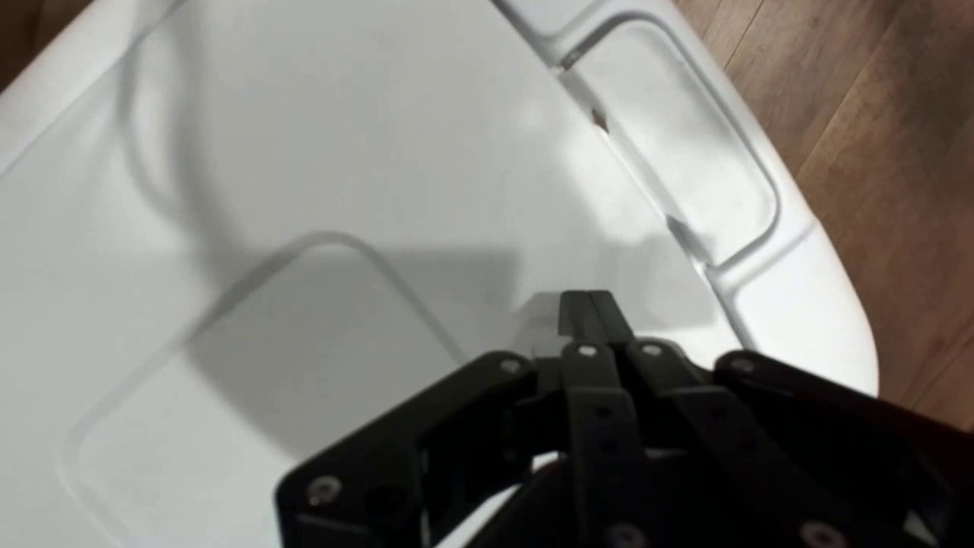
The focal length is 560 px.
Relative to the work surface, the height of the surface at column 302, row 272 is 0.0 cm.
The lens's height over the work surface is 17.8 cm.
